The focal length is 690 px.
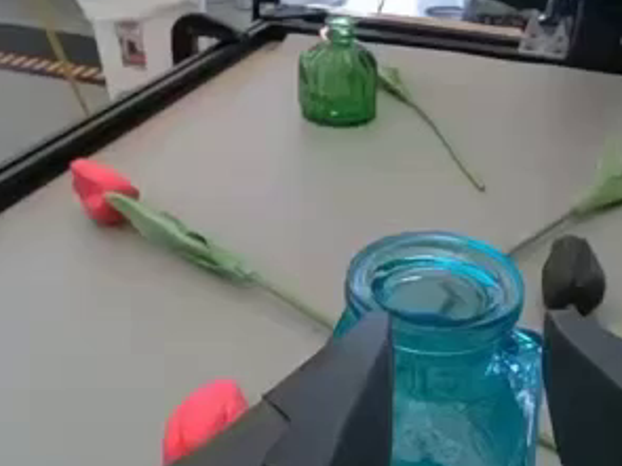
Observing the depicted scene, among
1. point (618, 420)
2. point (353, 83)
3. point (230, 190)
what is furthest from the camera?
point (353, 83)

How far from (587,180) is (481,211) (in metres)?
0.102

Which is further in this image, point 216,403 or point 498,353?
point 216,403

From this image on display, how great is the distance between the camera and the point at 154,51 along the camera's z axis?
267.8 centimetres

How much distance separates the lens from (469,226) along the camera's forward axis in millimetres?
442

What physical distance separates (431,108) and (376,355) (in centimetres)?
55.4

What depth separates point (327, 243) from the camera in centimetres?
42.8

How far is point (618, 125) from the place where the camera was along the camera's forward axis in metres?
0.581

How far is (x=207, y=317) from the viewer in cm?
36.6

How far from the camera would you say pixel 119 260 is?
1.363 ft

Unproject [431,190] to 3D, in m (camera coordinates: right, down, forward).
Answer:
(0.087, -0.030, 0.483)

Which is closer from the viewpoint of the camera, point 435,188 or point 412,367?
point 412,367

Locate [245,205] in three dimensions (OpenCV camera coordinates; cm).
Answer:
(-4.2, -1.8, 46.8)

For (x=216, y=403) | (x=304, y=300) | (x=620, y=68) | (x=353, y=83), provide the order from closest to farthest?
(x=216, y=403)
(x=304, y=300)
(x=353, y=83)
(x=620, y=68)

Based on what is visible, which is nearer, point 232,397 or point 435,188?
point 232,397

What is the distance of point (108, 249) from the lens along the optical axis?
42.5 centimetres

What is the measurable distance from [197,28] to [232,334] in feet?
1.543

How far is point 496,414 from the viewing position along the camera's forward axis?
165 millimetres

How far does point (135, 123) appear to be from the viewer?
0.589 m

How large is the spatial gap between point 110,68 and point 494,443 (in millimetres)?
2845

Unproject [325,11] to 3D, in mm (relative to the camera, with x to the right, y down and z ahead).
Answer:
(21, -271, 842)

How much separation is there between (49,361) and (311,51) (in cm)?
34.9

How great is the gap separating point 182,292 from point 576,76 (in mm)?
500
